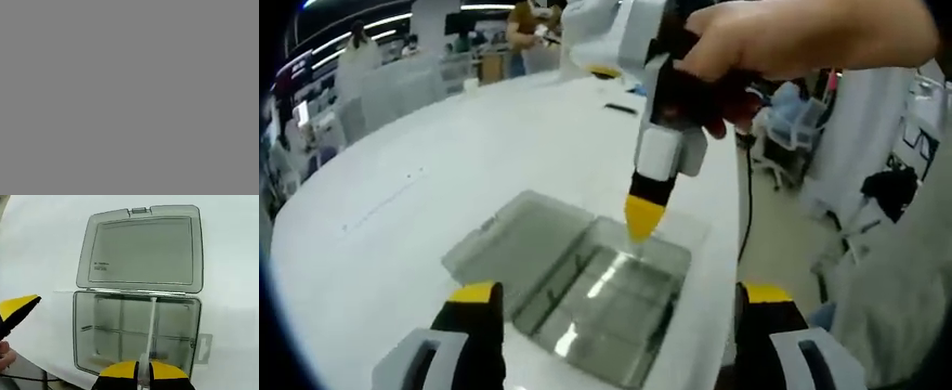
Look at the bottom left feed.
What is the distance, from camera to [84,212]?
25.8cm

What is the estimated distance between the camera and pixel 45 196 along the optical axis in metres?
0.319

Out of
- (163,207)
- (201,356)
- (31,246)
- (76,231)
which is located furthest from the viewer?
(31,246)

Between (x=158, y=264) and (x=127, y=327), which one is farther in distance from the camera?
(x=127, y=327)

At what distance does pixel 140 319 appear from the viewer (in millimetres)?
213

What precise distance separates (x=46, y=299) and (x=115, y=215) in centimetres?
21.7

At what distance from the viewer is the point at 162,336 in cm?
20.1

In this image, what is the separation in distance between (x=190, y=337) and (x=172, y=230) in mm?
150

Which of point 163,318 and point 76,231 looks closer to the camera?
point 163,318

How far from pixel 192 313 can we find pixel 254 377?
0.527 ft

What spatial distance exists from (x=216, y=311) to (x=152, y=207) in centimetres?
16.7

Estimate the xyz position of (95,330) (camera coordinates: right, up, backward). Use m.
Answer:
(-0.057, -0.062, -0.239)

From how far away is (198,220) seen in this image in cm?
16.0

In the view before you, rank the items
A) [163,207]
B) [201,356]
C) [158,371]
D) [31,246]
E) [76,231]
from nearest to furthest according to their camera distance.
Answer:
[158,371] < [201,356] < [163,207] < [76,231] < [31,246]

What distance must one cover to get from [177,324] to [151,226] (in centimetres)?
14.4

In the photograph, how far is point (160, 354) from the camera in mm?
201

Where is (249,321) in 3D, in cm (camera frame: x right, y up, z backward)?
(16.7, -4.0, -15.9)

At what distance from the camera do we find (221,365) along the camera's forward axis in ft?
0.557

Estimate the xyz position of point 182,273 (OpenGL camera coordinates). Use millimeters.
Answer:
(66, 24, -178)

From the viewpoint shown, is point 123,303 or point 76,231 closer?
point 123,303

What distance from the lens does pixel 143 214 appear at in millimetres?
194

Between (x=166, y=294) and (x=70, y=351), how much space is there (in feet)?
0.689

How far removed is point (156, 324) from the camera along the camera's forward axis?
205 mm
